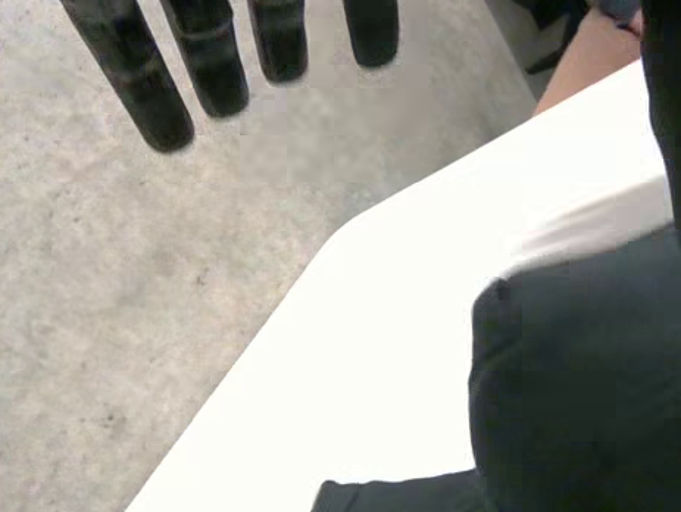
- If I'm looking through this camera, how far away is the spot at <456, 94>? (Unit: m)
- about 1.296 meters
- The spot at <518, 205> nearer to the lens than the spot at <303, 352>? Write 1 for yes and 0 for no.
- 1
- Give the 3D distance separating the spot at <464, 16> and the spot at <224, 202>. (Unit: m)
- about 0.927 meters
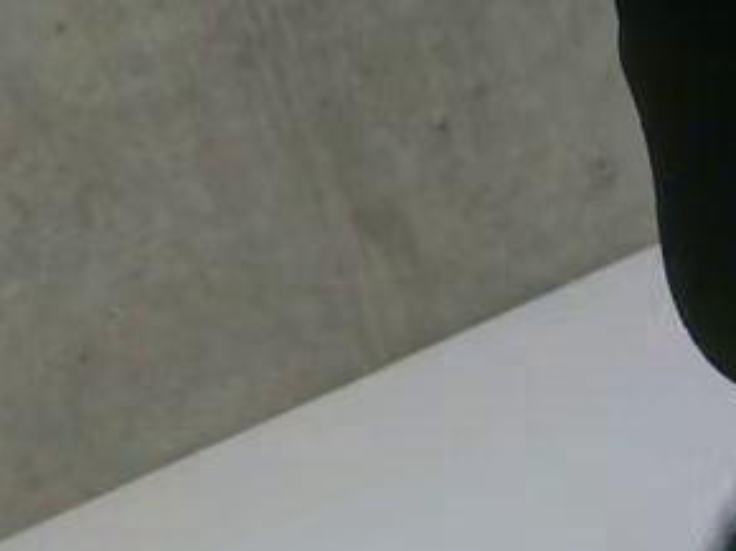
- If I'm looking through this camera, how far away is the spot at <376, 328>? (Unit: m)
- about 0.765 meters
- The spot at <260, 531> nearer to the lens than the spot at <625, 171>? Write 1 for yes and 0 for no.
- 1
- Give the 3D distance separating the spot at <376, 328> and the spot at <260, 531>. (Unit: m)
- about 0.213 meters
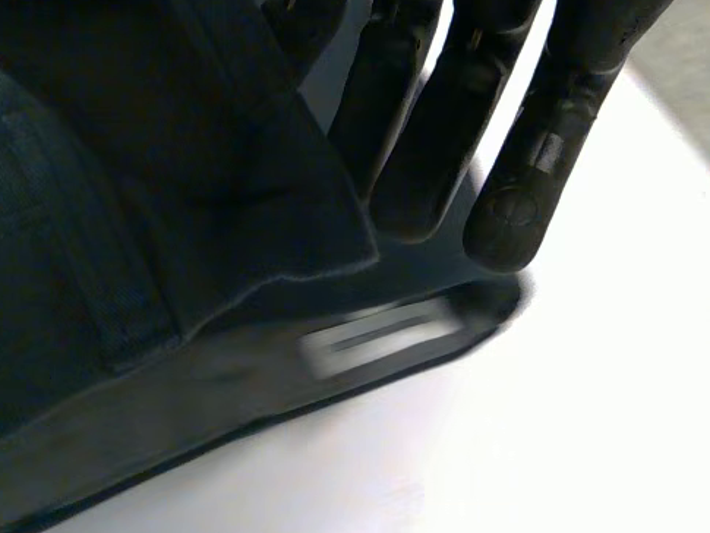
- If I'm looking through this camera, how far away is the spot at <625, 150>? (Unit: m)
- about 0.492 meters
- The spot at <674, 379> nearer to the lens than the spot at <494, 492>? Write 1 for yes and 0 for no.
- 0
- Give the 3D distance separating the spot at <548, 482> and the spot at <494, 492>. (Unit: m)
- about 0.032 meters
